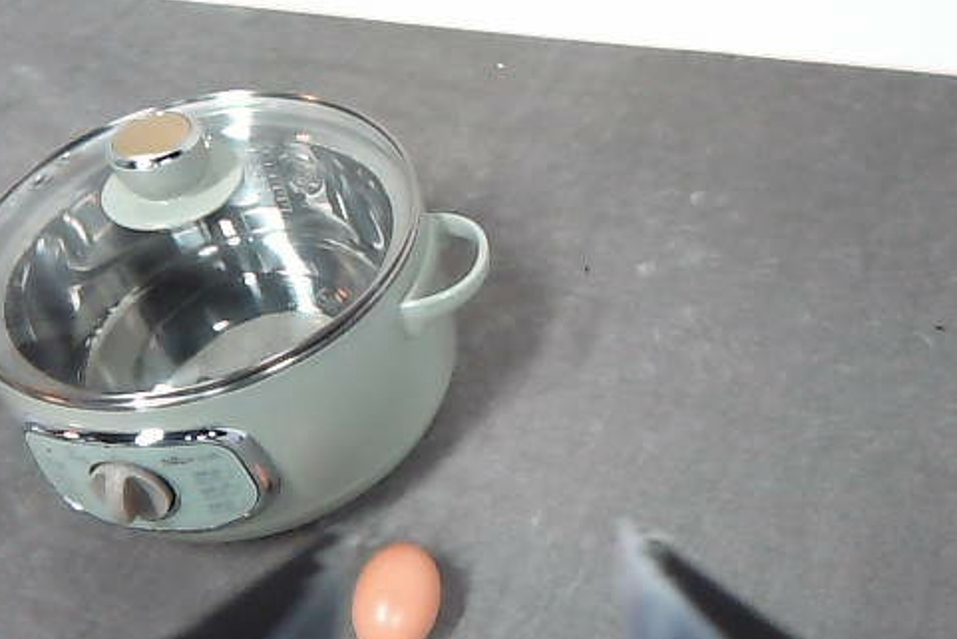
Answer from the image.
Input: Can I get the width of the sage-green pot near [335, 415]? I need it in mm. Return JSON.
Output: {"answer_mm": 216}
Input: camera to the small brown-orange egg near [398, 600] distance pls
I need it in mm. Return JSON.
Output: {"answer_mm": 428}
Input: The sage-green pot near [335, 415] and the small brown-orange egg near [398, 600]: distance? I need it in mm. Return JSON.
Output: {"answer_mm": 94}
